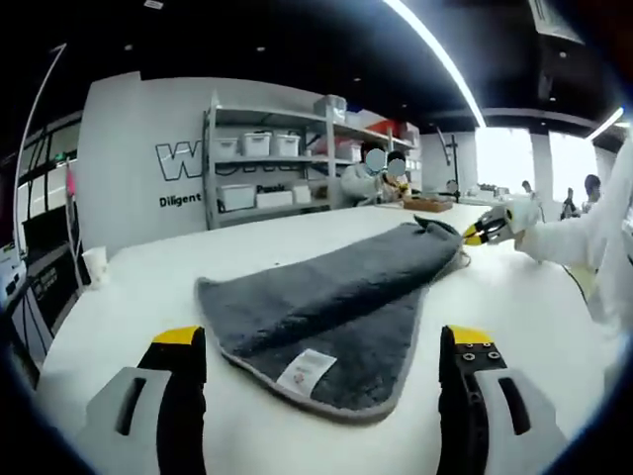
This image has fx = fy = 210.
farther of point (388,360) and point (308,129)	Point (308,129).
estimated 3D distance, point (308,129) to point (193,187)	6 ft.
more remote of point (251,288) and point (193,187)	Point (193,187).
